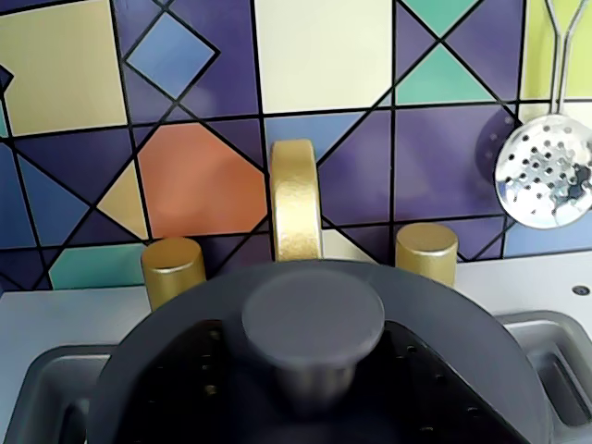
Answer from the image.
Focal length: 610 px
Q1. Work out how far the surface at (x=502, y=103) is from the camera's viewpoint.
A1. 25.2 cm.

Q2. Distance of the surface at (x=481, y=129) from the lens?
A2. 25.7 cm.

Q3. How far is the surface at (x=529, y=340) from me, looking through this camera?
A3. 23.9 cm.

